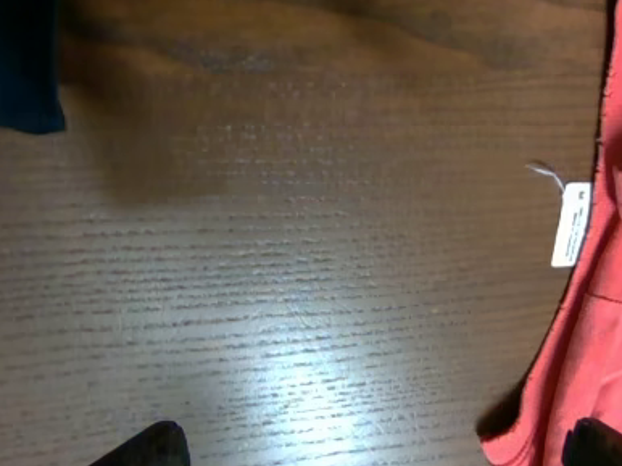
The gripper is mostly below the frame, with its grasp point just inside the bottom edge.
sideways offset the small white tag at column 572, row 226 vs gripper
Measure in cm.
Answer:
7.4 to the right
